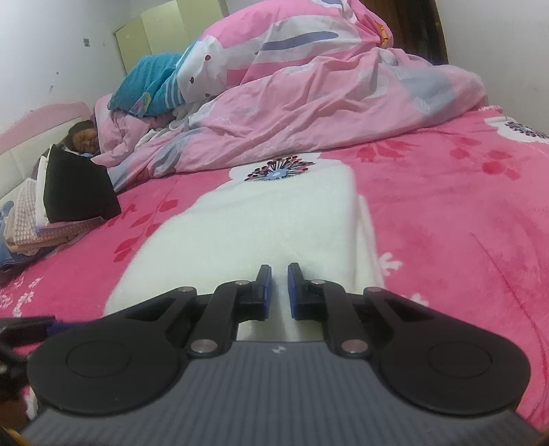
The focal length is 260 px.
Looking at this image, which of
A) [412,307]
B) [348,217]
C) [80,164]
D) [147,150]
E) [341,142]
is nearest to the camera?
[412,307]

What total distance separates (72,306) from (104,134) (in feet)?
2.760

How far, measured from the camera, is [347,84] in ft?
1.596

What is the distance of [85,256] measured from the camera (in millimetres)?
372

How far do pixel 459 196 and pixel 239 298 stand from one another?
10.71 inches

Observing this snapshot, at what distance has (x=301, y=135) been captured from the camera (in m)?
0.483

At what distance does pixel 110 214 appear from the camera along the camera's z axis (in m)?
0.518

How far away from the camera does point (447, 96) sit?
442mm

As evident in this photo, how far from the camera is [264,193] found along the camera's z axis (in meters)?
0.230

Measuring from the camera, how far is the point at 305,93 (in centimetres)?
52.0

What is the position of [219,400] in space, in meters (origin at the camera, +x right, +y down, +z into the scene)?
(-0.012, 0.036, 0.039)

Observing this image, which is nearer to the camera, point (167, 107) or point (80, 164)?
point (80, 164)

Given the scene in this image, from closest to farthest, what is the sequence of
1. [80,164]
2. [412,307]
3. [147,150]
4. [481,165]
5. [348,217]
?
[412,307]
[348,217]
[481,165]
[80,164]
[147,150]

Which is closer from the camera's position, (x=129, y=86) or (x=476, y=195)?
(x=476, y=195)

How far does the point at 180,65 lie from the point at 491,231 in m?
0.909

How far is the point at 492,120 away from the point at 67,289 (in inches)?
35.08

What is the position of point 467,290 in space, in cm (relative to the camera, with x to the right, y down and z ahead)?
(13.6, 5.6, 14.5)

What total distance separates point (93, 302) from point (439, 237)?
1.326 ft

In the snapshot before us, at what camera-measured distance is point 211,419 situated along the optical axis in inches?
1.32

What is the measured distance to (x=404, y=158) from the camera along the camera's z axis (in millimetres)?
366

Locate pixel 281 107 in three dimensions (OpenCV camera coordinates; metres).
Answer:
(0.000, -0.240, 0.544)

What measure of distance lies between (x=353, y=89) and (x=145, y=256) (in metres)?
0.482

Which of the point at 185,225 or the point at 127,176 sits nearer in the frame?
the point at 185,225
